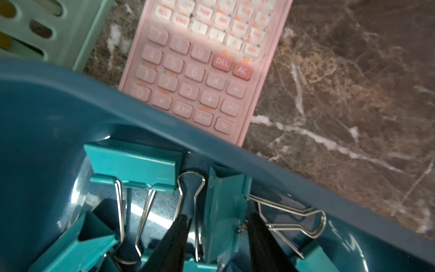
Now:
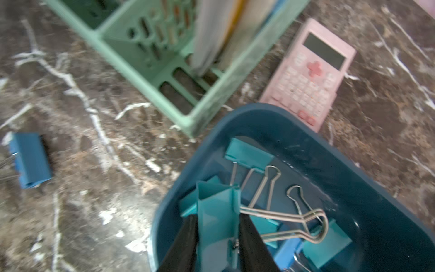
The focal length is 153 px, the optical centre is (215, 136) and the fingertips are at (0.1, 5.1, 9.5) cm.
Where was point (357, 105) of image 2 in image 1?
[347, 11]
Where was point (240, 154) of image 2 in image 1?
[121, 169]
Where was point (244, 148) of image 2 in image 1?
[120, 158]
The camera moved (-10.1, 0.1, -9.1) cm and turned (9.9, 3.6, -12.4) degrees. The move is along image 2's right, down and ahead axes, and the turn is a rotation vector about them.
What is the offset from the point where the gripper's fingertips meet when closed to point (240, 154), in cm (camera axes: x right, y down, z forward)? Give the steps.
Match in image 1: (121, 169)
Lens distortion: small
With the camera's turn undone = (121, 169) rotated by (-9.9, -3.6, 12.4) degrees = (94, 175)
Shift in x = 94 - 240 = -146 px
Pixels from centre = 94 - 215 = -121 px
Depth = (focal length · move right - pixels from centre · move ahead) / shift = (153 · (-10.1) - (-121) · (-9.1)) / (-146) = (-1545.3 - 1101.1) / (-146) = -2646.4 / (-146) = 18.1 cm
Right of the camera = (x - centre x) · depth / focal length = (240 - 215) · 18.1 / 153 = 3.0 cm
Down from the camera = (y - centre y) · depth / focal length = (154 - 136) · 18.1 / 153 = 2.1 cm
From the fingertips = (right, down, depth) - fingertips = (3.0, 2.1, 18.1) - (0.1, 5.1, 9.5) = (2.9, -3.0, 8.6) cm
Between the fingers? no
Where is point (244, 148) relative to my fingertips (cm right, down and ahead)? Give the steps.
Match in image 1: (120, 158)
Lens distortion: small
With the camera's turn undone = (120, 158) rotated by (-9.9, -3.6, 12.4) degrees = (97, 163)
Shift in x = 97 - 244 = -147 px
Pixels from centre = 97 - 215 = -118 px
Depth = (focal length · move right - pixels from centre · move ahead) / shift = (153 · (-10.1) - (-118) · (-9.1)) / (-147) = (-1545.3 - 1073.8) / (-147) = -2619.1 / (-147) = 17.8 cm
Right of the camera = (x - centre x) · depth / focal length = (244 - 215) · 17.8 / 153 = 3.4 cm
Down from the camera = (y - centre y) · depth / focal length = (148 - 136) · 17.8 / 153 = 1.4 cm
From the fingertips = (right, down, depth) - fingertips = (3.4, 1.4, 17.8) - (0.1, 5.1, 9.5) = (3.3, -3.7, 8.3) cm
Between the fingers? no
